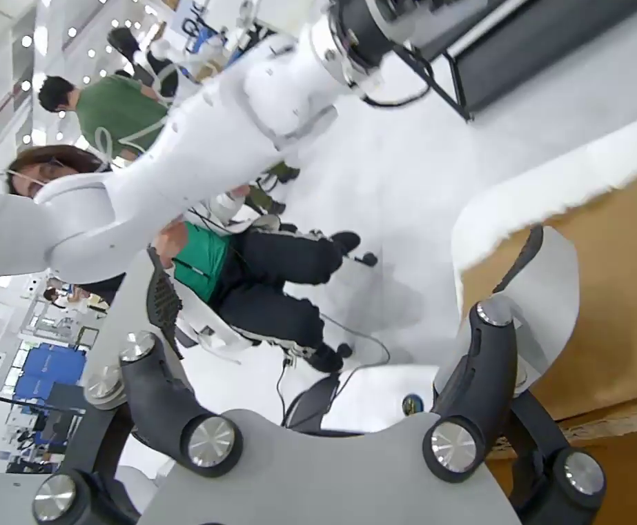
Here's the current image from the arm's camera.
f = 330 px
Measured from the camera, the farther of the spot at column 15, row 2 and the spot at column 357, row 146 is the spot at column 15, row 2.
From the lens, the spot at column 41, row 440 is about 3.21 m away.
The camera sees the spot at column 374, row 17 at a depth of 0.23 m.
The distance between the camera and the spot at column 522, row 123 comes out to 1.02 m.
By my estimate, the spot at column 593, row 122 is 0.82 m from the camera.
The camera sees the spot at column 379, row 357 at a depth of 1.19 m.
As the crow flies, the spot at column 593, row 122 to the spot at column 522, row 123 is 0.23 m.
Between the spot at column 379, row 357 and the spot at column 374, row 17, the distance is 1.11 m.
